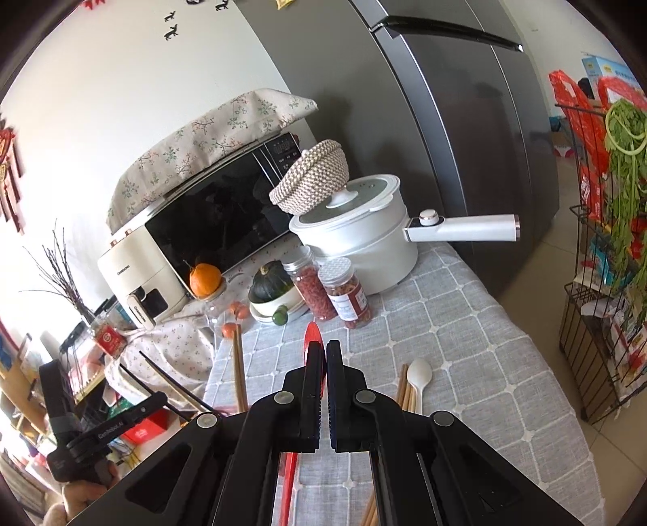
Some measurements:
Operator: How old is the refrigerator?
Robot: The photo can't show how old the refrigerator is.
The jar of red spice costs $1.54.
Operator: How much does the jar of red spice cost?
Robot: The jar of red spice costs $1.54.
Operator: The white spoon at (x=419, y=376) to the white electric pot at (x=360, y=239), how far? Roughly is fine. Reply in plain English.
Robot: ~23 cm
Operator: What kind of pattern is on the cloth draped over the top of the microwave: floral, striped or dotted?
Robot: Floral
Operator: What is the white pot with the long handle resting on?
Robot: It is resting on a table covered with a grey cloth.
